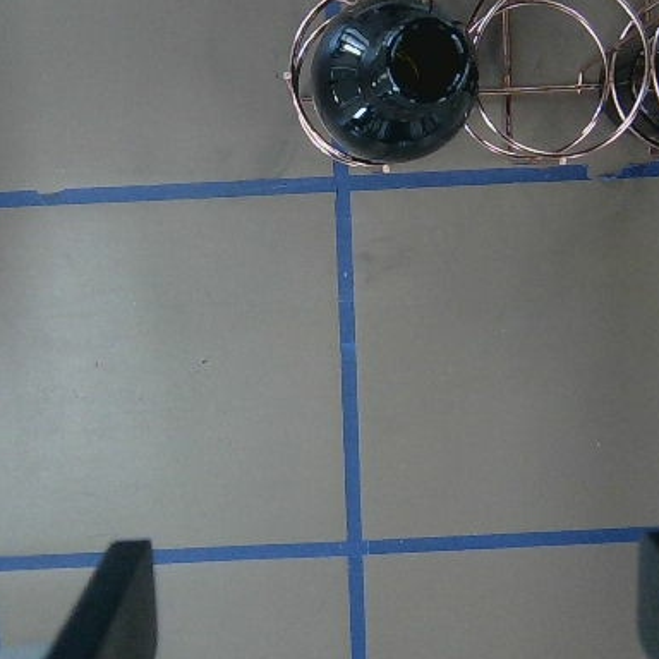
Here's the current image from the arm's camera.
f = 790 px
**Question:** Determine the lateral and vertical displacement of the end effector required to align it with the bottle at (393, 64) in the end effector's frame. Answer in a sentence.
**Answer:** The in-plane displacement from the gripper axis to the bottle at (393, 64) amounts to 6 mm to the right and 110 mm up.

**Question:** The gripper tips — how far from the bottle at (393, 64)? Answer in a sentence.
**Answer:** Measured from the fingertips, the bottle at (393, 64) is 142 mm away.

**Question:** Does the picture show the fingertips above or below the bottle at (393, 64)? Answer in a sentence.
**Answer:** In the picture, the fingertips are below the bottle at (393, 64).

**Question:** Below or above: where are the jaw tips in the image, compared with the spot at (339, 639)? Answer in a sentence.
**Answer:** The jaw tips appear above the spot at (339, 639) in the image.

